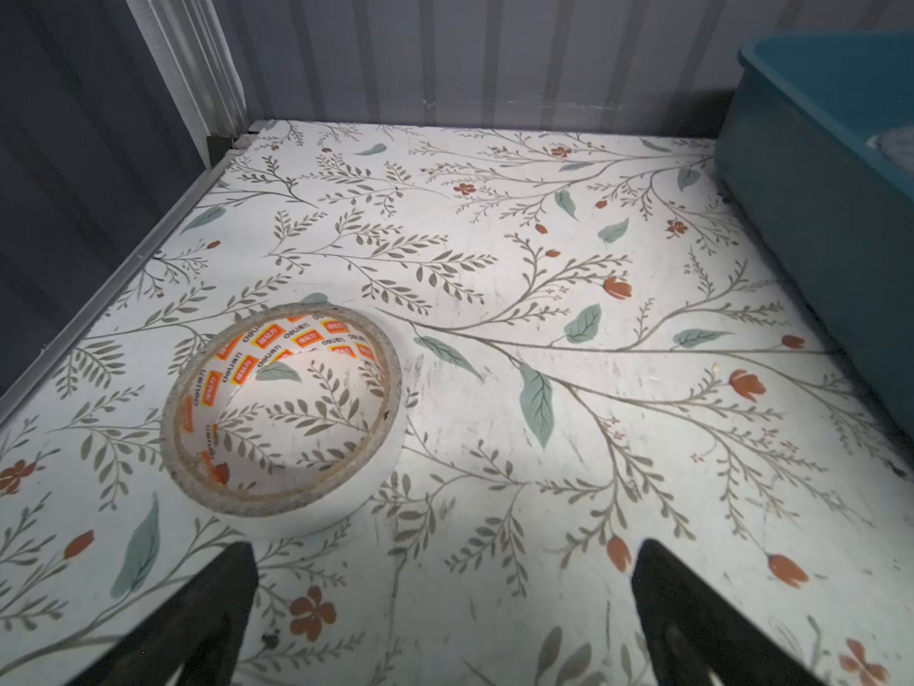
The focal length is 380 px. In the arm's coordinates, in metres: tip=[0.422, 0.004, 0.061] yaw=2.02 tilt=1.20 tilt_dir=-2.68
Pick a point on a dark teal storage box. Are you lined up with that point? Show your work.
Dark teal storage box: at (886, 255)
Spot straight below the gripper: (445, 597)
Gap right in the picture ~ 0.175 m
Gap up in the picture ~ 0.099 m
Picture right, in the arm's axes = (cos(yaw), sin(yaw)) = (cos(2.02), sin(2.02)) = (-0.434, 0.901)
Picture up, in the arm's axes = (-sin(yaw), cos(yaw)) = (-0.901, -0.434)
Move = gap right * picture right + gap up * picture up = 0.175 * (-0.434, 0.901) + 0.099 * (-0.901, -0.434) = (-0.165, 0.115) m
New position = tip + move = (0.422, 0.004) + (-0.165, 0.115) = (0.257, 0.119) m
Length of the move = sqrt((-0.165)**2 + 0.115**2) = 0.201 m
Lined up (within 0.02 m)? 0.201 >= 0.02, so no
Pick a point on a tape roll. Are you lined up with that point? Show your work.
Tape roll: at (284, 408)
Spot straight below the gripper: (445, 597)
Gap right in the picture ~ -0.072 m
Gap up in the picture ~ 0.068 m
Picture right, in the arm's axes = (cos(yaw), sin(yaw)) = (cos(2.02), sin(2.02)) = (-0.434, 0.901)
Picture up, in the arm's axes = (-sin(yaw), cos(yaw)) = (-0.901, -0.434)
Move = gap right * picture right + gap up * picture up = -0.072 * (-0.434, 0.901) + 0.068 * (-0.901, -0.434) = (-0.030, -0.094) m
New position = tip + move = (0.422, 0.004) + (-0.030, -0.094) = (0.392, -0.090) m
Length of the move = sqrt((-0.030)**2 + (-0.094)**2) = 0.099 m
Lined up (within 0.02 m)? 0.099 >= 0.02, so no
